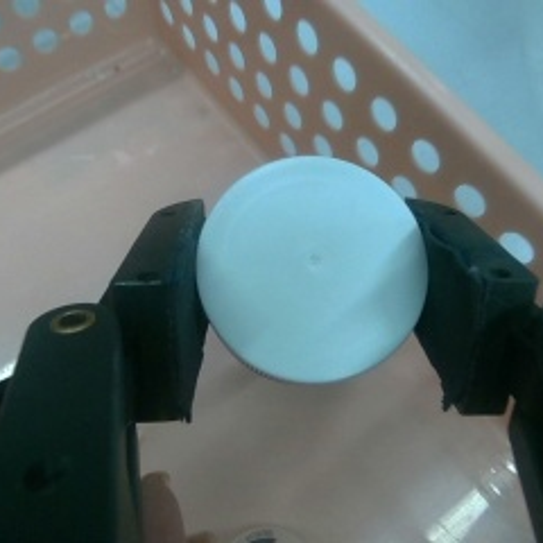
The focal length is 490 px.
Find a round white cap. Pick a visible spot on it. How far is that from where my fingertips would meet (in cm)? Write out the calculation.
Where the fingertips would meet: pixel (300, 250), depth ~ 10.8 cm
Round white cap: pixel (313, 265), depth ~ 7.8 cm
Forward = object depth - fingertip depth = 7.8 - 10.8 = -3.0 cm
Right of the fingertips ~ 0.1 cm
Down from the fingertips ~ 0.4 cm
Straight-line distance = sqrt(forward**2 + right**2 + down**2) = sqrt((-3.0)**2 + 0.1**2 + 0.4**2) = 3.0 cm
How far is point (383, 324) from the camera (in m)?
0.077
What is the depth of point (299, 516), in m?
0.152
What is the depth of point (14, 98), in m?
0.187
